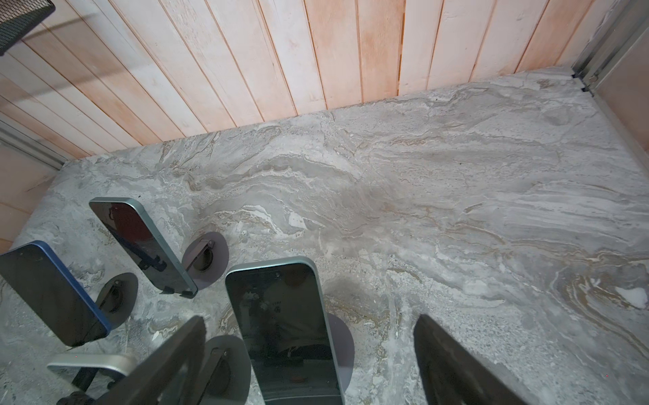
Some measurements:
Q: The round grey stand near column 341, row 335 or the phone near column 273, row 289: which one is nearer the fingertips?
a. the round grey stand b. the phone
A: b.
